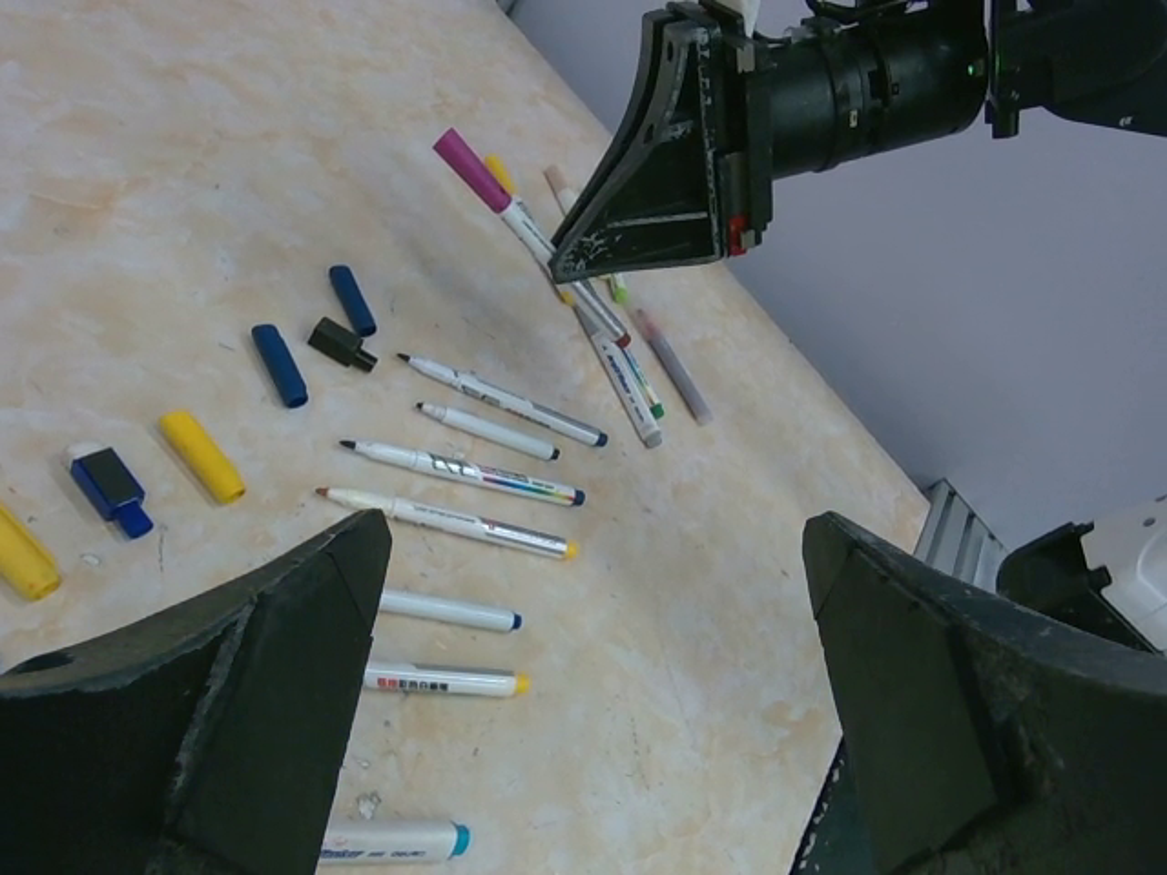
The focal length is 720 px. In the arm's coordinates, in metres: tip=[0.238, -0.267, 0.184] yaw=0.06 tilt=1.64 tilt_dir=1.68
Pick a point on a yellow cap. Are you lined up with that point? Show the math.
Yellow cap: pixel (185, 432)
Spot straight below the gripper: (339, 778)
Gap right in the picture ≈ -0.099 m
Gap up in the picture ≈ 0.106 m
Picture right, in the arm's axes = (cos(yaw), sin(yaw)) = (cos(0.06), sin(0.06)) = (0.998, 0.060)
Picture up, in the arm's axes = (-sin(yaw), cos(yaw)) = (-0.060, 0.998)
Move = gap right × picture right + gap up × picture up = -0.099 × (0.998, 0.060) + 0.106 × (-0.060, 0.998) = (-0.105, 0.100) m
Target = tip + move = (0.238, -0.267) + (-0.105, 0.100) = (0.133, -0.167) m
Length of the move = √((-0.105)² + 0.100²) = 0.145 m
Lined up (within 0.02 m)? 0.145 ≥ 0.02, so no
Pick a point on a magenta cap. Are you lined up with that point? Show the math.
Magenta cap: pixel (451, 146)
Spot straight below the gripper: (339, 778)
Gap right in the picture ≈ -0.052 m, after correcting for the viewing angle (in raw pixels, the point is right of the landing spot)
Gap up in the picture ≈ 0.212 m
Picture right, in the arm's axes = (cos(yaw), sin(yaw)) = (cos(0.06), sin(0.06)) = (0.998, 0.060)
Picture up, in the arm's axes = (-sin(yaw), cos(yaw)) = (-0.060, 0.998)
Move = gap right × picture right + gap up × picture up = -0.052 × (0.998, 0.060) + 0.212 × (-0.060, 0.998) = (-0.065, 0.208) m
Target = tip + move = (0.238, -0.267) + (-0.065, 0.208) = (0.173, -0.059) m
Length of the move = √((-0.065)² + 0.208²) = 0.218 m
Lined up (within 0.02 m)? 0.218 ≥ 0.02, so no
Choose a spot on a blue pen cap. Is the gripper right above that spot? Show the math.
Blue pen cap: pixel (341, 277)
Spot straight below the gripper: (339, 778)
Gap right in the picture ≈ -0.071 m
Gap up in the picture ≈ 0.237 m
Picture right, in the arm's axes = (cos(yaw), sin(yaw)) = (cos(0.06), sin(0.06)) = (0.998, 0.060)
Picture up, in the arm's axes = (-sin(yaw), cos(yaw)) = (-0.060, 0.998)
Move = gap right × picture right + gap up × picture up = -0.071 × (0.998, 0.060) + 0.237 × (-0.060, 0.998) = (-0.085, 0.232) m
Target = tip + move = (0.238, -0.267) + (-0.085, 0.232) = (0.153, -0.035) m
Length of the move = √((-0.085)² + 0.232²) = 0.247 m
Lined up (within 0.02 m)? 0.247 ≥ 0.02, so no
